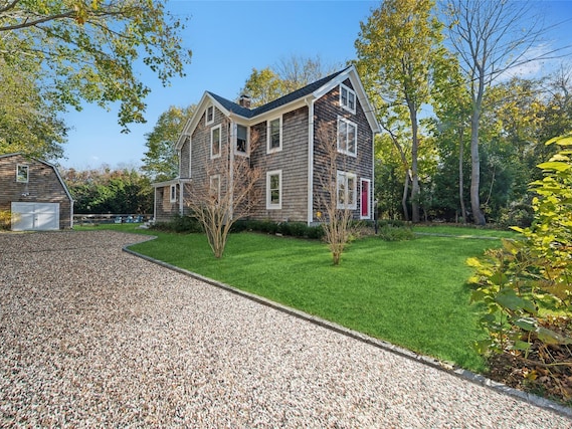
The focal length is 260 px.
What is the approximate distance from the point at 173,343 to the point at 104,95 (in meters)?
6.54

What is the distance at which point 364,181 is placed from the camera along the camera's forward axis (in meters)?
14.4

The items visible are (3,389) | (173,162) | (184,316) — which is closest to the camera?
(3,389)

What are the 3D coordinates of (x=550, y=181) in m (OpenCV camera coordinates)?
(2.40, -0.30, 2.46)

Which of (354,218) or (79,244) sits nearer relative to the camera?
(79,244)

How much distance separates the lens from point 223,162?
12533 millimetres

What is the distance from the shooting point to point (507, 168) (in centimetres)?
1575

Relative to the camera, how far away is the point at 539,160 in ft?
66.1

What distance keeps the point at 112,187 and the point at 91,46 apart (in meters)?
26.5

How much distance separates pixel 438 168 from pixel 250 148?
44.4 feet

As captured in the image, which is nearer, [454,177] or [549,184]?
[549,184]

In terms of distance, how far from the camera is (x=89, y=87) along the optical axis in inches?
266

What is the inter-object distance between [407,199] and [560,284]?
17.8 metres

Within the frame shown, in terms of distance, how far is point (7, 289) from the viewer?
15.4 ft

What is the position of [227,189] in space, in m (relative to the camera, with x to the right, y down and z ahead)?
(-1.85, -0.79, 8.24)

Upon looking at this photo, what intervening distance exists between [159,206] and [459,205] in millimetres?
20753

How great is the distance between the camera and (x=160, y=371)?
2.43 meters

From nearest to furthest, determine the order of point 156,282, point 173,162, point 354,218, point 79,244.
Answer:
point 156,282
point 79,244
point 354,218
point 173,162

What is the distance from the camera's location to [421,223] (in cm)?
1690

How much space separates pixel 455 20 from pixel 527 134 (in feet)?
39.9

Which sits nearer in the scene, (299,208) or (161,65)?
(161,65)

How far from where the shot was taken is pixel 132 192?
93.6ft

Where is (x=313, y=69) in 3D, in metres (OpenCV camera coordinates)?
(2.27, -12.21, 22.20)
